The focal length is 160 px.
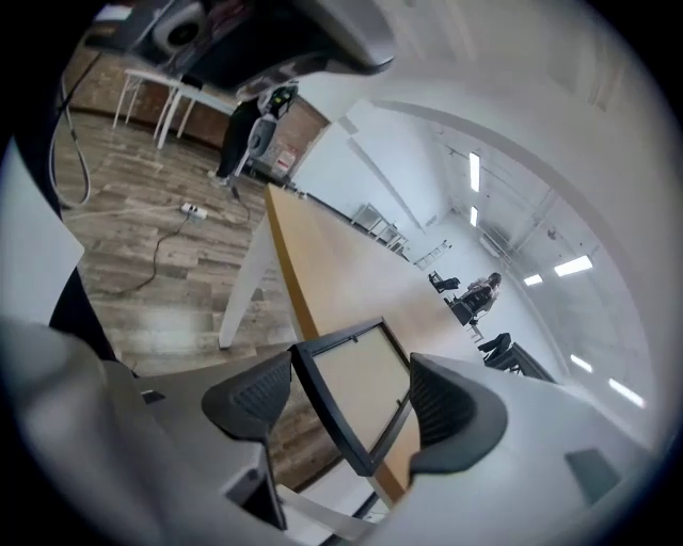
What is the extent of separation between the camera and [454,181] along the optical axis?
4.098 m

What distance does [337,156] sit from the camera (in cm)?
279.8

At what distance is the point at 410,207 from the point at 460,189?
71.57 inches

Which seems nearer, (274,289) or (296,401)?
(296,401)

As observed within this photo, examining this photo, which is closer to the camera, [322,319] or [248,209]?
[322,319]

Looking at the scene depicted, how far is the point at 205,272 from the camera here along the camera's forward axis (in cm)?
75.1

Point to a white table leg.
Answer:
[247, 280]

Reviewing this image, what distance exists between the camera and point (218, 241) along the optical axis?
943 millimetres

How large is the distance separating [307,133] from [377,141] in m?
1.548

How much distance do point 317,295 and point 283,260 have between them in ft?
0.213

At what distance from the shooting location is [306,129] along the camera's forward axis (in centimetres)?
200.7

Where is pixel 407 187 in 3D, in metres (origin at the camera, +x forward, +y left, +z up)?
(4.077, -1.748, 2.470)

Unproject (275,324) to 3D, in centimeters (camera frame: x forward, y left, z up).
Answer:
(88.1, 40.7, -29.7)

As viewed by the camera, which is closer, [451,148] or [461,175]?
[451,148]

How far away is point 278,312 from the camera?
951 mm

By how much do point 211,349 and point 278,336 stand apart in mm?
355

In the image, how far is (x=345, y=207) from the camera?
3972 mm

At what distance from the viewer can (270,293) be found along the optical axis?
1.004 metres
